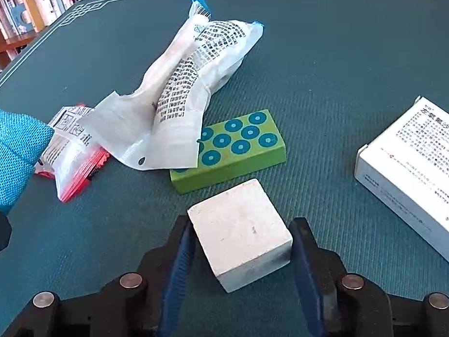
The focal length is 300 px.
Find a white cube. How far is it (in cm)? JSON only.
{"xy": [240, 240], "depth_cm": 10.4}
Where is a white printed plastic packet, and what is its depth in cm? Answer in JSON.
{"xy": [186, 89], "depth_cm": 15.6}
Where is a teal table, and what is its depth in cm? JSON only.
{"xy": [385, 50], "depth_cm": 21.2}
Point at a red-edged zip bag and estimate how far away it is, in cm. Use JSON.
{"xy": [72, 152], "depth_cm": 15.4}
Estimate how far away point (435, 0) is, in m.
0.268
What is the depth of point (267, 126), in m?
0.157
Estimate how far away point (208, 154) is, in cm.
15.1
